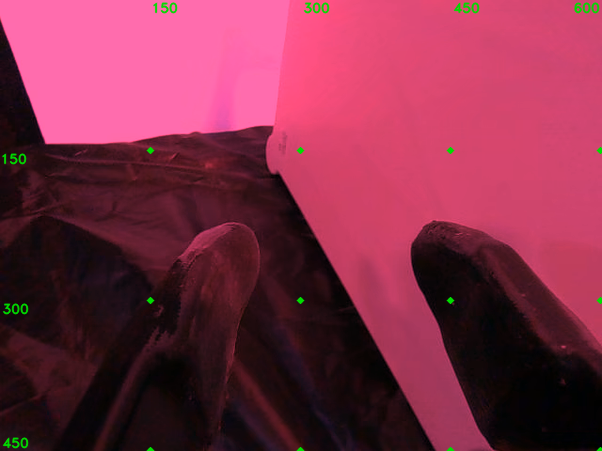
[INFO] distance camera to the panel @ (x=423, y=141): 22 cm.
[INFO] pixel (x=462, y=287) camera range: 8 cm.
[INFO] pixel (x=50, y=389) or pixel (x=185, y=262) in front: Pixel (x=185, y=262).
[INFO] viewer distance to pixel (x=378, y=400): 30 cm.
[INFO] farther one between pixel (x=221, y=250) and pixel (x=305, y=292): Pixel (x=305, y=292).
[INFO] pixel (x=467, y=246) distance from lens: 8 cm.
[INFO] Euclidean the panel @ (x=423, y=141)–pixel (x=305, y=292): 21 cm.
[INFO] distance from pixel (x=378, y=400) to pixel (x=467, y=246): 26 cm.
